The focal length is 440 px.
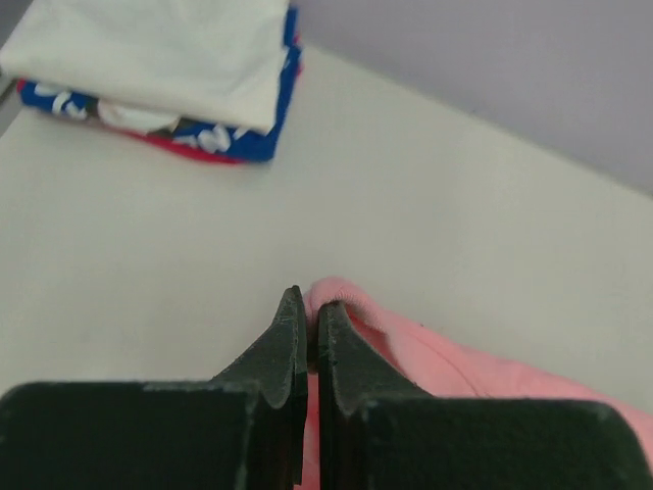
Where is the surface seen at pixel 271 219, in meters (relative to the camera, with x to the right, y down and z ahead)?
(-0.057, -0.026, 0.462)

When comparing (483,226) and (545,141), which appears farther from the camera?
(545,141)

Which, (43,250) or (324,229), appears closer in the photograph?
(43,250)

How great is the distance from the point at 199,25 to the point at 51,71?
155 mm

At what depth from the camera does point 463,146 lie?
23.42 inches

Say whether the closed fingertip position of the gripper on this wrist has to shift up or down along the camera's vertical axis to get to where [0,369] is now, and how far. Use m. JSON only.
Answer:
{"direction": "down", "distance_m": 0.079}

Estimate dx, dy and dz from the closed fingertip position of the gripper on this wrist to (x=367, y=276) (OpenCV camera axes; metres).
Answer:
(0.048, 0.014, 0.320)

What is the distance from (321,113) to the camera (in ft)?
1.784

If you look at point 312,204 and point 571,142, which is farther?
point 571,142

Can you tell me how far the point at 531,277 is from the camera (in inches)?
21.19

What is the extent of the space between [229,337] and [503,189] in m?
0.404

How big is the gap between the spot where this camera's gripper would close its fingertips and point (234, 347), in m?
0.271

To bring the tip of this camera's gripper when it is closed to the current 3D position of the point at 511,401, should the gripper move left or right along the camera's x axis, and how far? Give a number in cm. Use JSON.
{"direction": "right", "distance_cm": 1.9}

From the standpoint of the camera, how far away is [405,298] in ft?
1.547

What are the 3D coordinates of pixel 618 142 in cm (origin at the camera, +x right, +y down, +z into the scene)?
(41.7, -14.6, 63.3)

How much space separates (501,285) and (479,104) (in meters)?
0.267

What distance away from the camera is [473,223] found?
0.546 metres

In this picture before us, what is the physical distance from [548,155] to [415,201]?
25.4cm

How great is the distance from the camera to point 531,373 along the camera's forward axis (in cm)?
46.1

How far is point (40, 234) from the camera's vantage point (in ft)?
1.265

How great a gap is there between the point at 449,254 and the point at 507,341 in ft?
0.376

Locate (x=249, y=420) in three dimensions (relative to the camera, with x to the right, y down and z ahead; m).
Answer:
(-0.006, 0.013, 0.032)

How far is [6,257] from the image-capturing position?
1.212 ft

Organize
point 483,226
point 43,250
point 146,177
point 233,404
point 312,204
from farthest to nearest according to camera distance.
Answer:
point 483,226 → point 312,204 → point 146,177 → point 43,250 → point 233,404

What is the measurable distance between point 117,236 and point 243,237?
11.7cm

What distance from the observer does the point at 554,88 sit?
0.580m

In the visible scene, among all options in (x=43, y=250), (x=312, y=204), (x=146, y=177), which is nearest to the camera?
(x=43, y=250)
